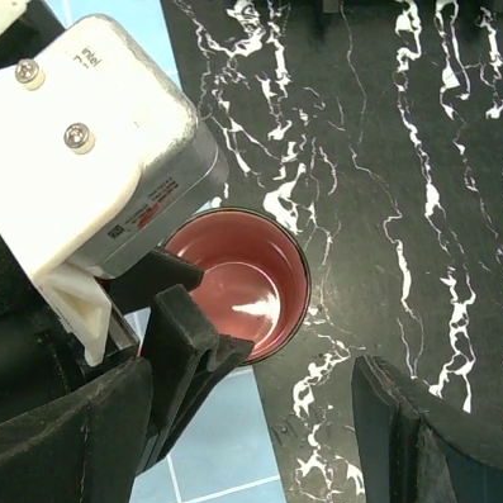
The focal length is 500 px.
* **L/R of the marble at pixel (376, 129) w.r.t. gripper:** Right.
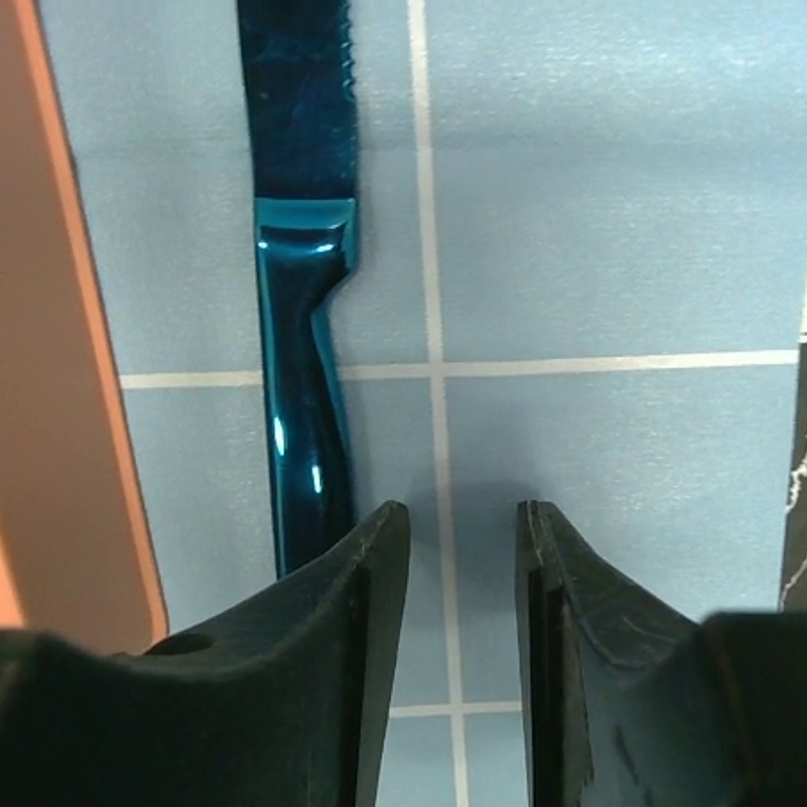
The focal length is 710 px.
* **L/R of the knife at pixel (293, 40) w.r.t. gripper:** Left.
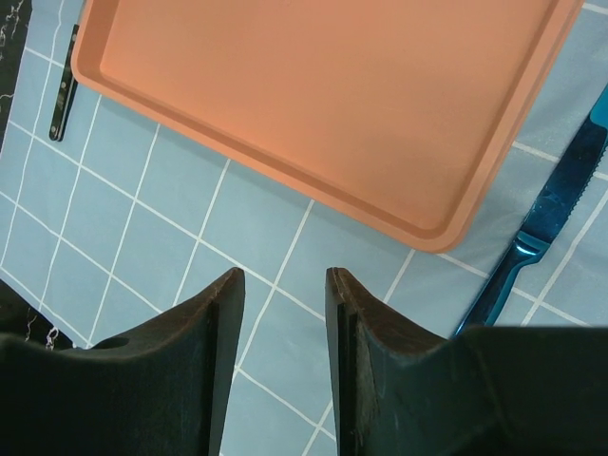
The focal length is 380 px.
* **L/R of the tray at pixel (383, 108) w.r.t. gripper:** Right.
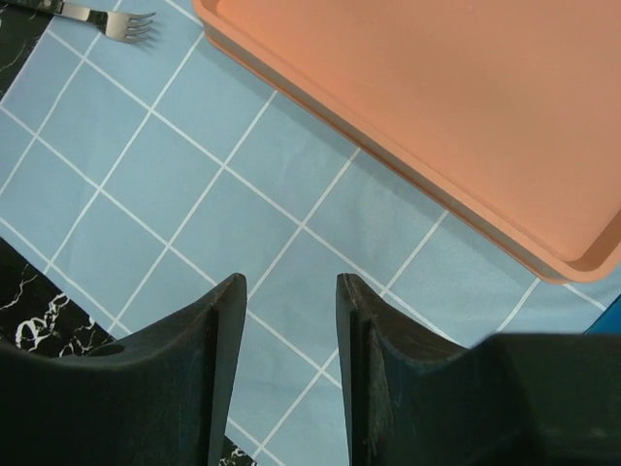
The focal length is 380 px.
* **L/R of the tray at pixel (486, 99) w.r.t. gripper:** Right.
